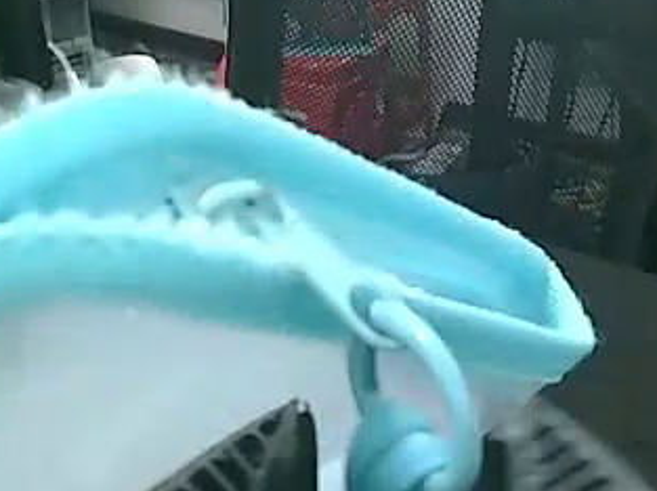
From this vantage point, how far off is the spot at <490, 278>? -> The camera is 15.8 centimetres from the spot at <490, 278>.
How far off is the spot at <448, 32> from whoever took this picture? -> I'd estimate 66.4 centimetres.
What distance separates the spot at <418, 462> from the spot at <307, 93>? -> Close to 59.8 centimetres.
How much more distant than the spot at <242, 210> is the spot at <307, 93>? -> Estimated 57.8 centimetres.
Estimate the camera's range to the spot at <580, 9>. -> Roughly 62.8 centimetres from the viewpoint.
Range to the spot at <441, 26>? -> 66.3 centimetres from the camera.
